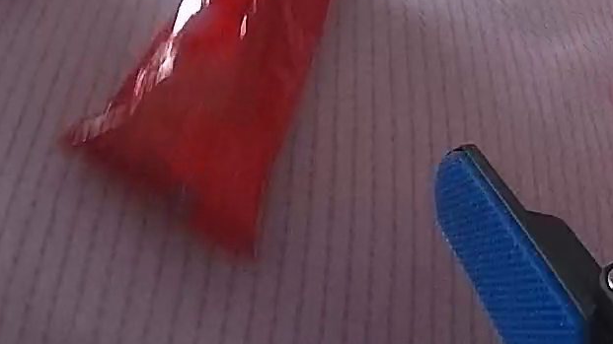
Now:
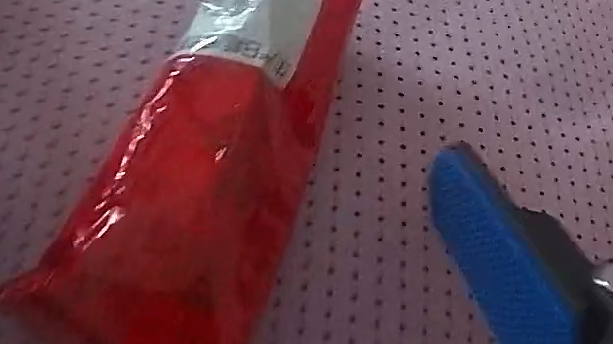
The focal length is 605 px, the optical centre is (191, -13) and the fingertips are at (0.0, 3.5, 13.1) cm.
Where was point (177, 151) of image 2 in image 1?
[210, 24]
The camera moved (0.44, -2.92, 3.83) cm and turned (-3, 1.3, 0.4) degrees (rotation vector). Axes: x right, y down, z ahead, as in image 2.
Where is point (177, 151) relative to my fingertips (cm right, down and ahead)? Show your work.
Match in image 1: (210, 24)
Lens distortion: small
Corrected for the turn = (210, 24) rotated by (3, -1.3, -0.4) degrees = (196, -8)
Disparity in y = -8 - 151 = -159 px
Pixels from centre = -8 - (-13) = 5 px
Depth = (focal length * move down - pixels from centre * move ahead) / disparity = (605 * (-2.92) - 5 * 3.83) / (-159) = (-1766.6 - 19.15) / (-159) = -1785.75 / (-159) = 11.2 cm
Right of the camera = (x - centre x) * depth / focal length = (177 - 191) * 11.2 / 605 = -0.3 cm
Down from the camera = (y - centre y) * depth / focal length = (151 - (-13)) * 11.2 / 605 = 3.0 cm
Offset = (right, down, depth) - fingertips = (-0.3, 3.0, 11.2) - (0.0, 3.5, 13.1) = (-0.3, -0.5, -1.9) cm
Would the fingertips close on that exact spot? yes
